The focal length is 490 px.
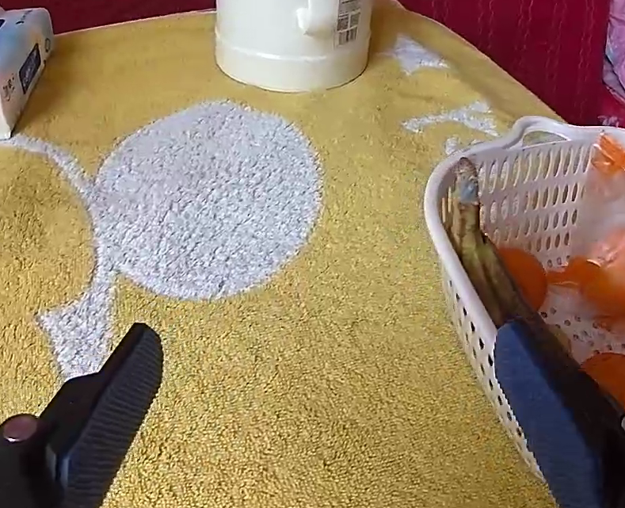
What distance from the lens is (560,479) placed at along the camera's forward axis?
7.4 cm

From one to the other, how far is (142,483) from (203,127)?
217mm

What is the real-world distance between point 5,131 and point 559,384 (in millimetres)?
345

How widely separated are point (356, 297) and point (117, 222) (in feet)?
0.43

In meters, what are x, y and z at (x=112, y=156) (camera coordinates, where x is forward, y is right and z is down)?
(0.279, -0.124, -0.058)

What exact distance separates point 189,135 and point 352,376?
183 millimetres

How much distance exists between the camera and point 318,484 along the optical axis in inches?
6.71

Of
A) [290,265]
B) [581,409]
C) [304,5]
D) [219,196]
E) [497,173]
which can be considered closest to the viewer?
[581,409]

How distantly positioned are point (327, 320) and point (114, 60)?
11.27 inches

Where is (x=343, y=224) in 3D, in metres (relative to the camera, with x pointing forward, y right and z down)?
(0.255, 0.016, -0.015)

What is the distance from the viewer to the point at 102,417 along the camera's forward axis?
0.08 metres

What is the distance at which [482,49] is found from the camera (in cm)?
88.0

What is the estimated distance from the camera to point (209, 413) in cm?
18.7

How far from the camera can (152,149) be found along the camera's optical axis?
28.4cm

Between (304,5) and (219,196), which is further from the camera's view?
(304,5)

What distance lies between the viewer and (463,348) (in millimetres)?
208

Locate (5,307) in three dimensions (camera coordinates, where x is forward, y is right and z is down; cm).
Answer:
(20.7, -15.2, 3.1)

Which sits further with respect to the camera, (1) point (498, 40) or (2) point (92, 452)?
(1) point (498, 40)

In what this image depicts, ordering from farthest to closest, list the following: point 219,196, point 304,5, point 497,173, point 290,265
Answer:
point 304,5 > point 219,196 > point 290,265 > point 497,173

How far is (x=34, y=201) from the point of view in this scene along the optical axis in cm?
24.8

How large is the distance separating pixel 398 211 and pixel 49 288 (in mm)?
188

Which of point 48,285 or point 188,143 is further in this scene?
point 188,143

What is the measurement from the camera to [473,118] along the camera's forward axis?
12.94 inches
